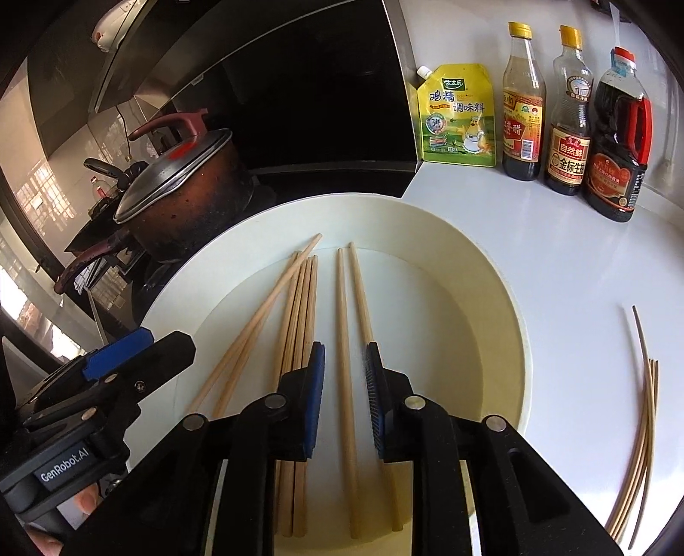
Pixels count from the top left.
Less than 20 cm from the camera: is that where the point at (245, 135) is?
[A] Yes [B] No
[B] No
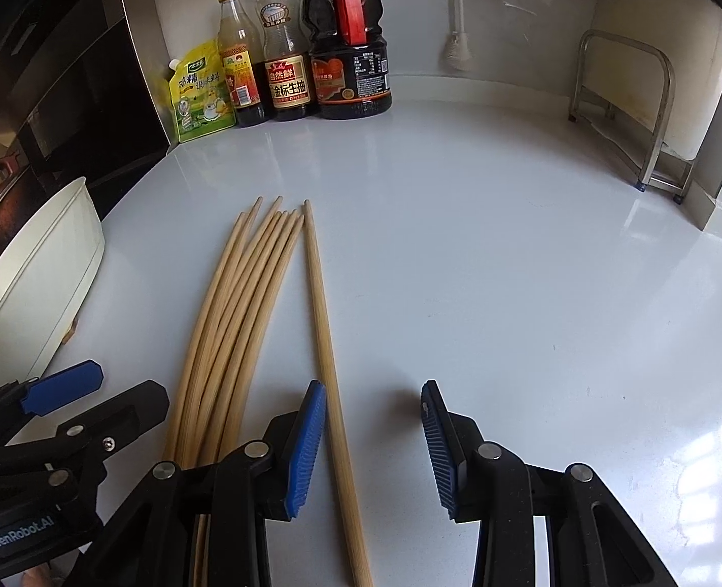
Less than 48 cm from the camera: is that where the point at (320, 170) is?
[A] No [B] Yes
[B] Yes
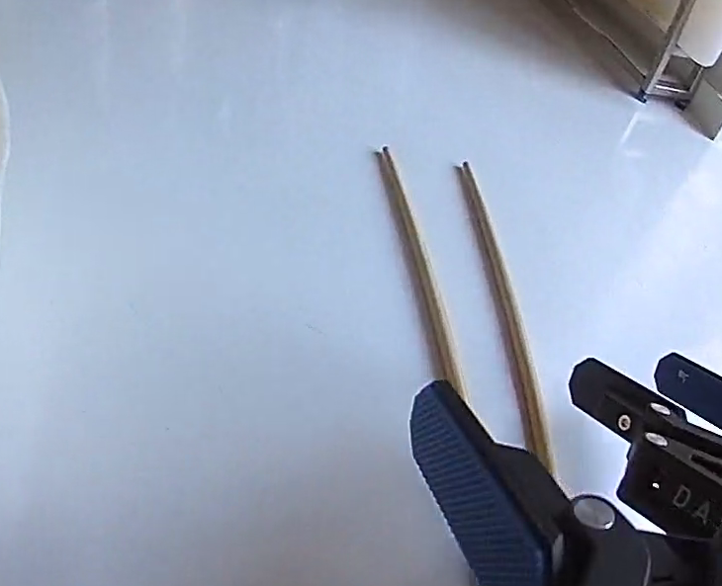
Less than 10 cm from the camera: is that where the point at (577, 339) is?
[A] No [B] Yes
[A] No
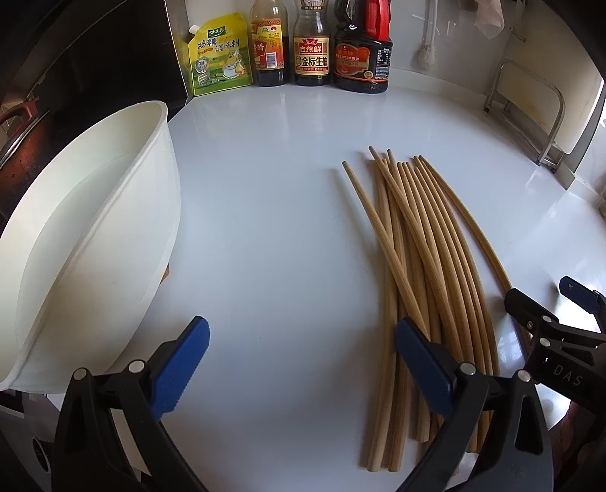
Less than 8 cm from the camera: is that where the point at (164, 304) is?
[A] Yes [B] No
[B] No
